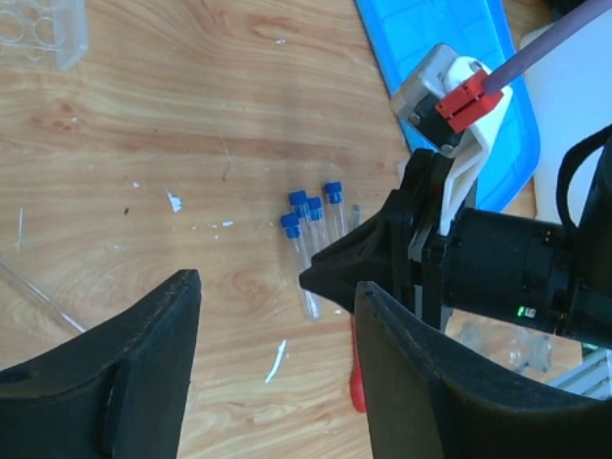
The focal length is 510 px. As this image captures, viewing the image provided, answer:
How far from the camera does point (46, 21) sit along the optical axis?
0.896 feet

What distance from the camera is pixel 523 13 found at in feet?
2.25

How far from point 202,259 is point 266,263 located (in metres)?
0.05

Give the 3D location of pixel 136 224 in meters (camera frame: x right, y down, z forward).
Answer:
(-0.103, -0.003, 0.305)

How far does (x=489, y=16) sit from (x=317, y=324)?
17.11 inches

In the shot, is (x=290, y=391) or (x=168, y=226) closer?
(x=168, y=226)

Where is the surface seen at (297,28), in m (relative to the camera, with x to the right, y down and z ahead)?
(-0.007, -0.161, 0.406)

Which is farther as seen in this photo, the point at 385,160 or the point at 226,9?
the point at 385,160

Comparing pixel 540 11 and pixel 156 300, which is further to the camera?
pixel 540 11

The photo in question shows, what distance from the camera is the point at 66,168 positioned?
0.915 ft

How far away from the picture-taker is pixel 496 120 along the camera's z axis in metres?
0.23

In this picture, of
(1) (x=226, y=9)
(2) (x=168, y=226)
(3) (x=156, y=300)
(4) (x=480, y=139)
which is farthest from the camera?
(1) (x=226, y=9)

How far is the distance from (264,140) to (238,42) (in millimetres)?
73

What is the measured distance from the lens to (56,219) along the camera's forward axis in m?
0.27

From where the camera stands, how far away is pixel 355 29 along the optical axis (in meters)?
0.45

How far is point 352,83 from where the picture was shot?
17.60 inches

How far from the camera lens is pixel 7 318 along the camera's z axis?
10.02 inches

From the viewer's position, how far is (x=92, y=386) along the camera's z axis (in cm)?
6.7

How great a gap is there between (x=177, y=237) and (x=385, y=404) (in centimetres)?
24.3

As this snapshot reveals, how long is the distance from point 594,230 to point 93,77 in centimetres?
26.9

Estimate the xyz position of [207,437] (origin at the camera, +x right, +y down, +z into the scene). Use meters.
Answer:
(-0.064, 0.135, 0.330)

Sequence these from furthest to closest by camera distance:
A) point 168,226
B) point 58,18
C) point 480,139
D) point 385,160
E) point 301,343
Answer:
point 385,160
point 301,343
point 168,226
point 58,18
point 480,139

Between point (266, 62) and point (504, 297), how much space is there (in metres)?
0.24
